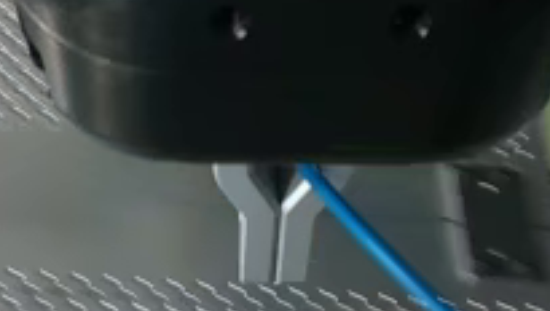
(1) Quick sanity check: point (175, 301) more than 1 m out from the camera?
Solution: no
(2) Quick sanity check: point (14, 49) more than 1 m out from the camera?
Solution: no
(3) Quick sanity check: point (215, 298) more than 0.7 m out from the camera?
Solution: no
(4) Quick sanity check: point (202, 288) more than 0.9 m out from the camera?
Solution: no
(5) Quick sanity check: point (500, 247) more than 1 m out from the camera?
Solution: no
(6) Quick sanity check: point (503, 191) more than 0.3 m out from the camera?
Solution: yes
